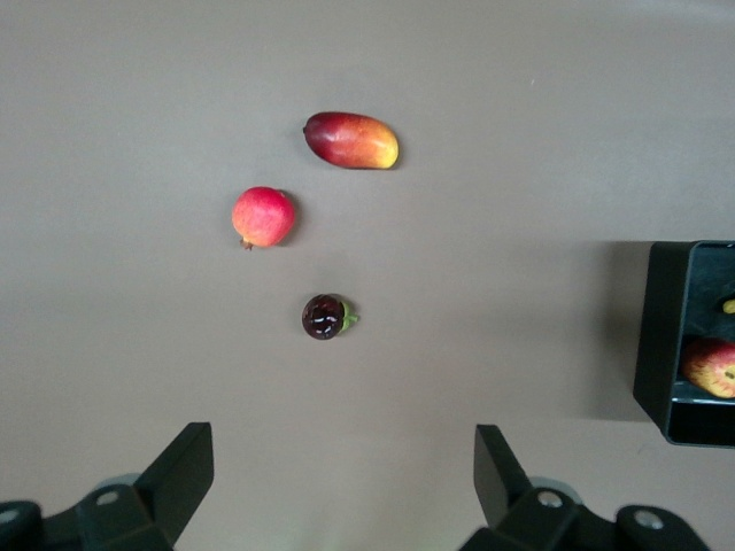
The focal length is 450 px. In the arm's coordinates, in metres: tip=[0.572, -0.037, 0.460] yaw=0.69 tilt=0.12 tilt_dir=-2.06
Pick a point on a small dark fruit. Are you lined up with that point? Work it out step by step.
Small dark fruit: at (327, 316)
Going straight down, the gripper lands at: (401, 279)
Error right in the image ~ -0.095 m
Error up in the image ~ -0.042 m
Image right, in the arm's axes = (cos(yaw), sin(yaw)) = (cos(0.69), sin(0.69)) = (0.771, 0.637)
Image up, in the arm's axes = (-sin(yaw), cos(yaw)) = (-0.637, 0.771)
Move = error right * image right + error up * image up = -0.095 * (0.771, 0.637) + (-0.042) * (-0.637, 0.771) = (-0.046, -0.093) m
Goal = tip + move = (0.572, -0.037) + (-0.046, -0.093) = (0.526, -0.130) m
Length of the move = sqrt((-0.046)**2 + (-0.093)**2) = 0.104 m
Lined up (within 0.02 m)? 0.104 >= 0.02, so no
